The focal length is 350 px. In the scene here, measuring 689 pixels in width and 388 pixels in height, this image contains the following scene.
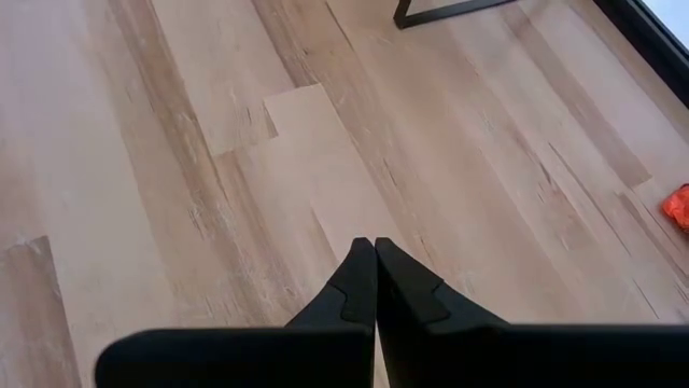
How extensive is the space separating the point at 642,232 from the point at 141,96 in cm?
36.1

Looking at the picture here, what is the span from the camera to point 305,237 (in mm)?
207

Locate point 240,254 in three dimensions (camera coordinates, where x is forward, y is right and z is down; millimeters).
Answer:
(197, -57, 34)

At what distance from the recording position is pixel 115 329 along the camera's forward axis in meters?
0.172

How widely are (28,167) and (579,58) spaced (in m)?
0.425

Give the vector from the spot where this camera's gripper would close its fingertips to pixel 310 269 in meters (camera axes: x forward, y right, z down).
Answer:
(0.091, -0.029, 0.024)

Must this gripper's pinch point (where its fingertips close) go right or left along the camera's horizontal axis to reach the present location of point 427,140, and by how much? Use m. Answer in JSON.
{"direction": "right", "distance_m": 0.050}

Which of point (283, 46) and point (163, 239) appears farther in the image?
point (283, 46)

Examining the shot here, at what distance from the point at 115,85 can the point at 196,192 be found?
0.298ft

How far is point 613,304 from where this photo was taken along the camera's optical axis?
22.9 cm

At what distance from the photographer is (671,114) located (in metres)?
0.313

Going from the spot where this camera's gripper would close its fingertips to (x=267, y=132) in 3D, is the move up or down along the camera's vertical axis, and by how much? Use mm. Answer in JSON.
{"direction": "up", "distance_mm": 59}

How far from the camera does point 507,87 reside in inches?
11.24

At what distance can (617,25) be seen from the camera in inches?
13.68

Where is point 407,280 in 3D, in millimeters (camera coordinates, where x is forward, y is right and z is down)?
(76, 14, 19)

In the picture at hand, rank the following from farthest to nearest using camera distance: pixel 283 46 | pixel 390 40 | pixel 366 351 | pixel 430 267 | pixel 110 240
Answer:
pixel 390 40, pixel 283 46, pixel 430 267, pixel 110 240, pixel 366 351

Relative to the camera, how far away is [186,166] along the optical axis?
0.210 metres

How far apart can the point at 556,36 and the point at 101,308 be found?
1.339 ft

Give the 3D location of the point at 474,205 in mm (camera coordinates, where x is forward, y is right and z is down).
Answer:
(237, 89, 7)

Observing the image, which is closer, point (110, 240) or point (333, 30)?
point (110, 240)

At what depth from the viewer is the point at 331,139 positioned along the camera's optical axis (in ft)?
0.772

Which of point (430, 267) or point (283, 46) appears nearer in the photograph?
point (430, 267)

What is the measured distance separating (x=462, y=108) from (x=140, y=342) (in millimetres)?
271

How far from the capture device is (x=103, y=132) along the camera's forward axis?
208 mm

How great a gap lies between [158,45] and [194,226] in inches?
5.25

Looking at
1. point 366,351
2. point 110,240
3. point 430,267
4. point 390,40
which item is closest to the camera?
point 366,351

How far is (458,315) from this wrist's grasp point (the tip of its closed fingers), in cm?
4.9
